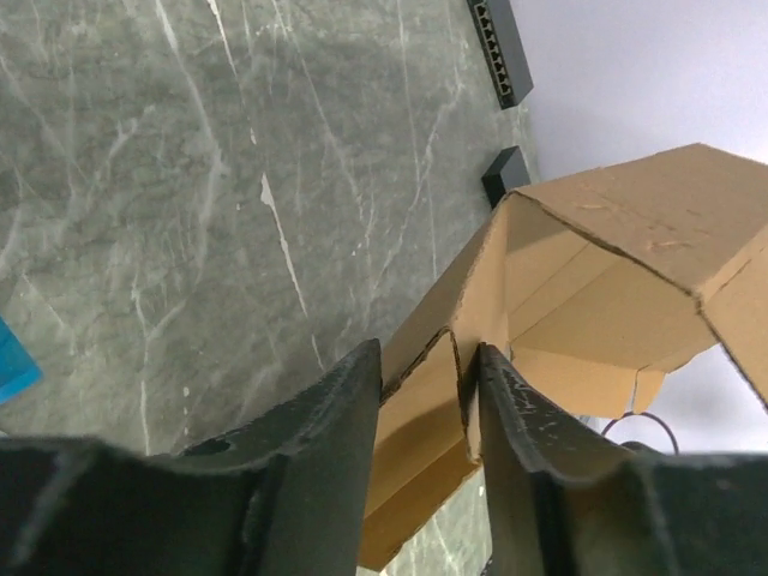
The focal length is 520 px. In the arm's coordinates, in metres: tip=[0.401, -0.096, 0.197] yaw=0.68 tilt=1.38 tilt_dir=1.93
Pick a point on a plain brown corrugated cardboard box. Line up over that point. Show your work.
Plain brown corrugated cardboard box: at (665, 255)
Spot straight below the gripper: (97, 387)
Error right in the image ≈ 0.030 m
Error up in the image ≈ 0.027 m
Image right, in the arm's axes = (cos(yaw), sin(yaw)) = (cos(0.68), sin(0.68)) = (0.778, 0.629)
Image up, in the arm's axes = (-sin(yaw), cos(yaw)) = (-0.629, 0.778)
Move = error right × image right + error up × image up = 0.030 × (0.778, 0.629) + 0.027 × (-0.629, 0.778) = (0.006, 0.040) m
New position = tip + move = (0.401, -0.096) + (0.006, 0.040) = (0.407, -0.056) m
Length of the move = √(0.006² + 0.040²) = 0.040 m
Lined up before the move (within 0.02 m)? 0.040 ≥ 0.02, so no
